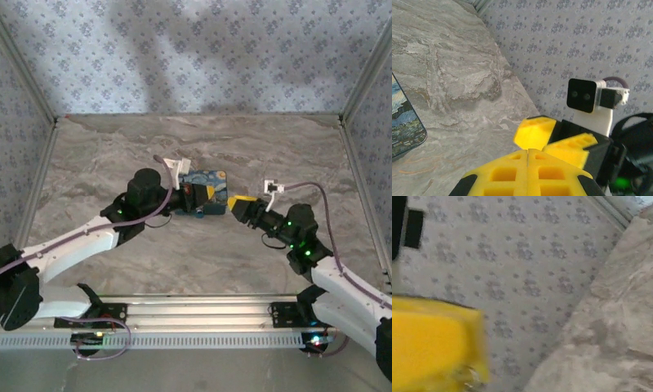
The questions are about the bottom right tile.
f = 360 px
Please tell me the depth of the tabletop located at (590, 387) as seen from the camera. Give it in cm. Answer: 52.8 centimeters
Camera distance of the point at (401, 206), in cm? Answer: 19.8 centimeters
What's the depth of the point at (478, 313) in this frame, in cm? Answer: 15.4 centimeters
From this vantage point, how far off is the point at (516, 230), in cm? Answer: 83.6 centimeters
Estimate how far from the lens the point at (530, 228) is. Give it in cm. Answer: 84.7 centimeters
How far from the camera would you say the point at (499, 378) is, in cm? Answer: 79.6 centimeters
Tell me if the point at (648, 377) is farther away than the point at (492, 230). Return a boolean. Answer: false
